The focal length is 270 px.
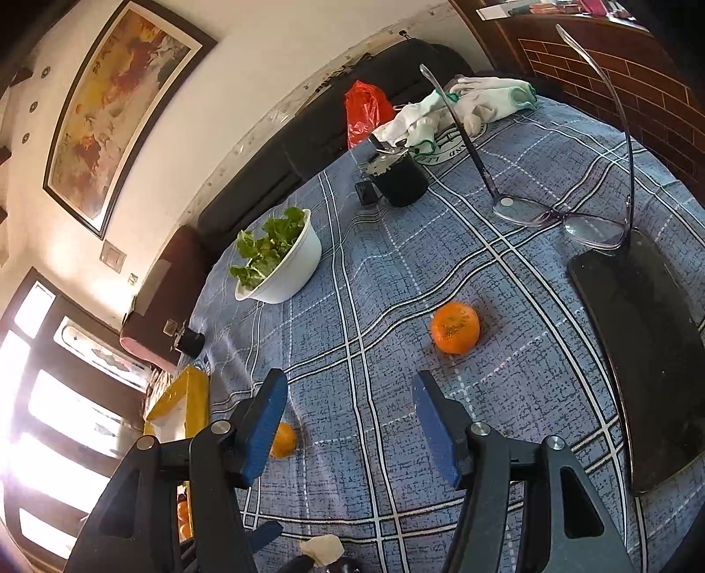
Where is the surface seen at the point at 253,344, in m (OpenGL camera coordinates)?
(-0.134, -0.057, -0.362)

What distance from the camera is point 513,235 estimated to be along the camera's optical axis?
183 mm

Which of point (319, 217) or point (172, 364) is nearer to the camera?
point (319, 217)

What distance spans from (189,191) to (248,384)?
5.921ft

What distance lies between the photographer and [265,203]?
144.3cm

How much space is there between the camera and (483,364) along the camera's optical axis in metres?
0.158

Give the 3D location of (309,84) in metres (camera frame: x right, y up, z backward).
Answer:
(-0.214, 1.227, -1.133)

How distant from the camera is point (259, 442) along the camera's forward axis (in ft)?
0.252

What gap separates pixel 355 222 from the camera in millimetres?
341

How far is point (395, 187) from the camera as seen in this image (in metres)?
0.285

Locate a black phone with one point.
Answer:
[648, 348]

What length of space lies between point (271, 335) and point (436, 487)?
0.270m

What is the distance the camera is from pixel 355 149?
471 millimetres

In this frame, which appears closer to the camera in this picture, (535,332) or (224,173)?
(535,332)

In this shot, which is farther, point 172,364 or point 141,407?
point 141,407

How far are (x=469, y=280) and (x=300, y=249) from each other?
19.3cm

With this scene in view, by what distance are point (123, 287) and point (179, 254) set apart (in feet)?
4.380

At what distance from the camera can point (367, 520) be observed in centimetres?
14.5
